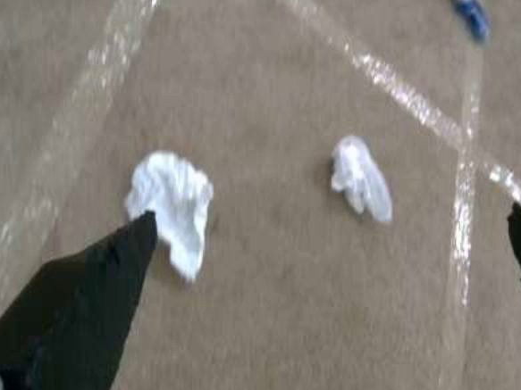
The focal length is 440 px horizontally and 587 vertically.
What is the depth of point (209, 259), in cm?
48.9
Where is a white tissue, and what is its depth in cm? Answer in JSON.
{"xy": [357, 176], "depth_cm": 58.7}
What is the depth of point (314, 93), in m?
0.627
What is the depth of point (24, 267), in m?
0.402
